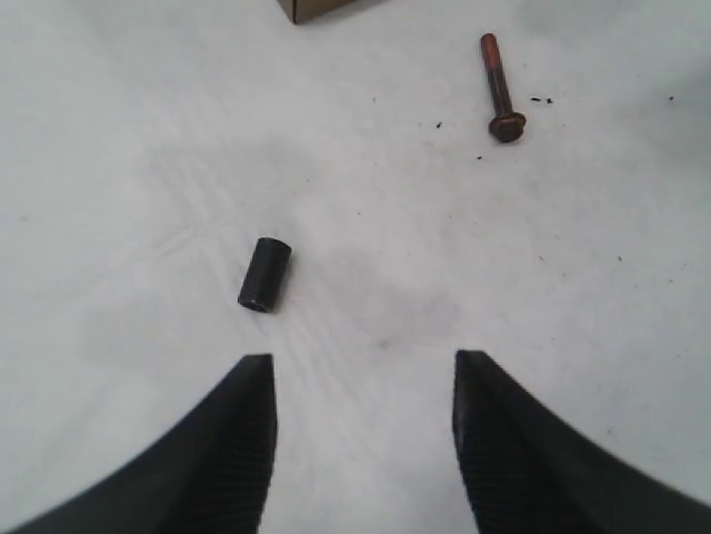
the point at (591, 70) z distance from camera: 33.9 centimeters.
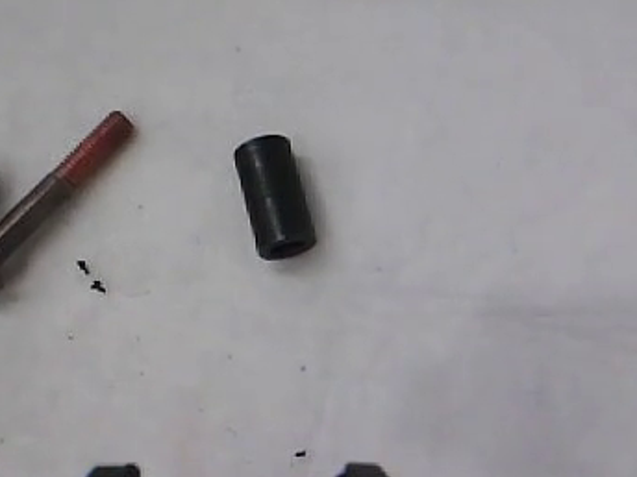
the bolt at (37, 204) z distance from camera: 27.5 centimeters.
